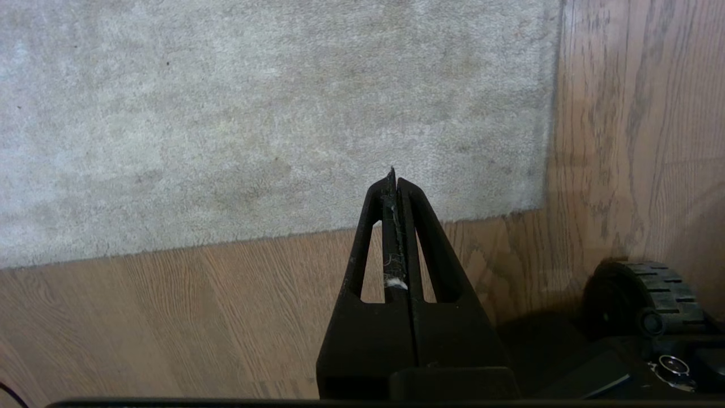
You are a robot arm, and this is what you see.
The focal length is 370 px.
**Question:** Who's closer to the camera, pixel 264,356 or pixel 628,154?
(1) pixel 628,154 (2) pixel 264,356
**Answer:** (1)

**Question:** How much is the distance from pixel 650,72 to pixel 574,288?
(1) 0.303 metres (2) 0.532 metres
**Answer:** (1)

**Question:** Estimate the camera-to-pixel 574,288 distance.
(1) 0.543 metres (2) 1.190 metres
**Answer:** (1)

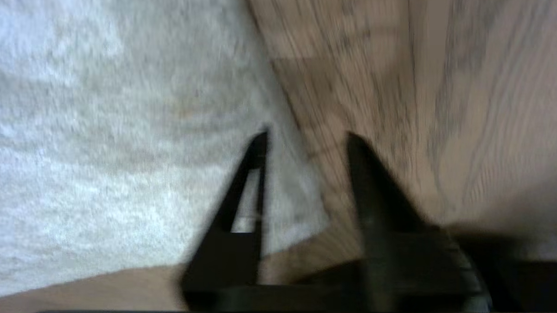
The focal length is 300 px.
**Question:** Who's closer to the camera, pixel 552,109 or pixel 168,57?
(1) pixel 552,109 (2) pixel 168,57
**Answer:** (2)

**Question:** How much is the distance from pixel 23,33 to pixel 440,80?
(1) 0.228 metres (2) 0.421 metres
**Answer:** (1)

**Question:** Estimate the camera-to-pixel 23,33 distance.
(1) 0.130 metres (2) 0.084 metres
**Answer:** (1)

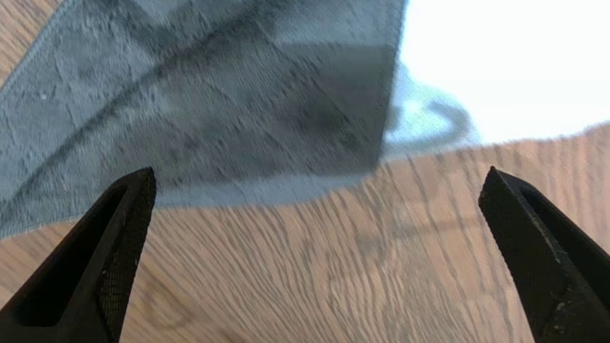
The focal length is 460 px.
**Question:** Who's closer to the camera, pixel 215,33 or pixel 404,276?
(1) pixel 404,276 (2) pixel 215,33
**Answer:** (2)

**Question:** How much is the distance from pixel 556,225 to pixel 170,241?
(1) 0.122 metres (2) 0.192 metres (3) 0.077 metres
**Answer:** (2)

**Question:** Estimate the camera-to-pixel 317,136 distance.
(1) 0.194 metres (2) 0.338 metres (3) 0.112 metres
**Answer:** (1)

